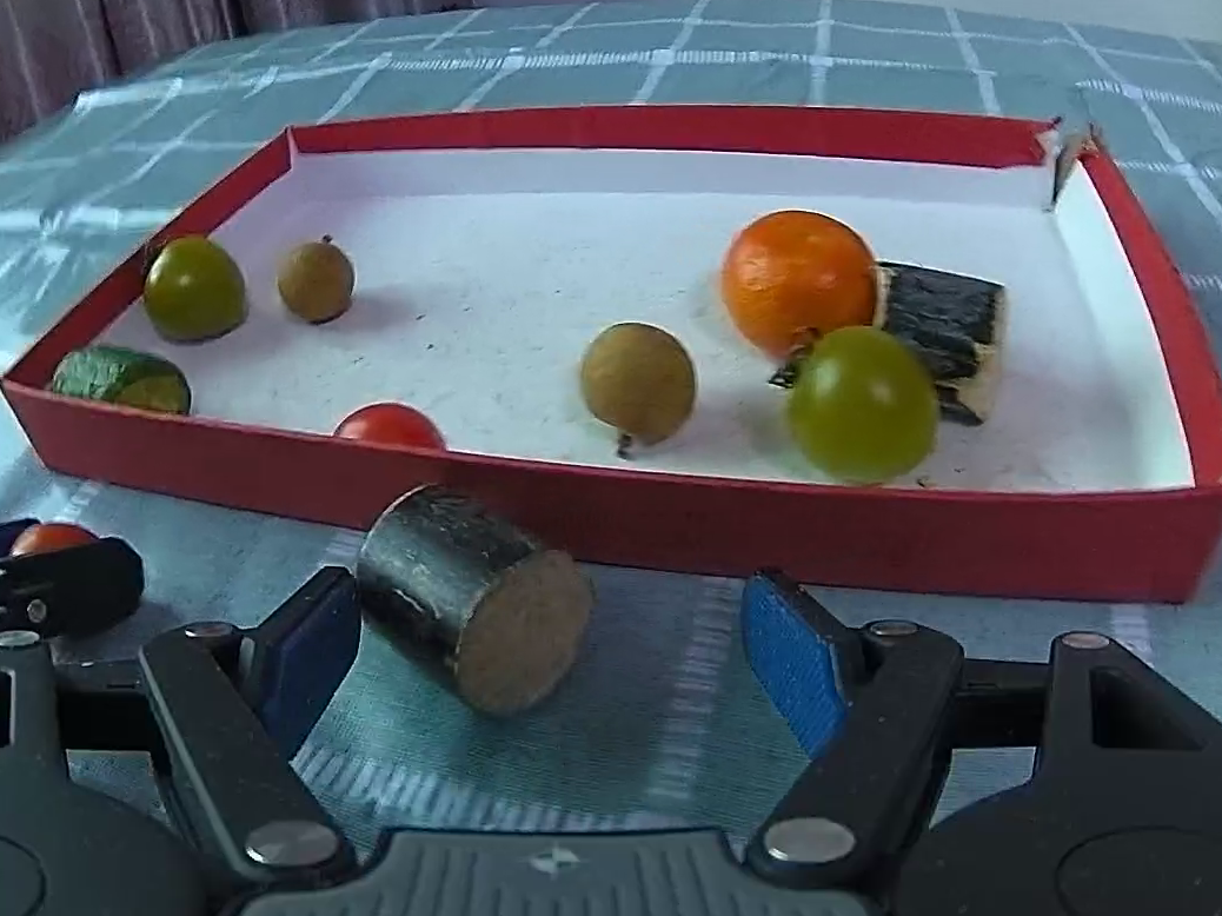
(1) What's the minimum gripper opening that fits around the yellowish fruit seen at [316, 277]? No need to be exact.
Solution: 27 millimeters
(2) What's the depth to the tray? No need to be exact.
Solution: 319 millimeters
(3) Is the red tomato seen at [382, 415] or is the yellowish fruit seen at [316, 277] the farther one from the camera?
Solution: the yellowish fruit
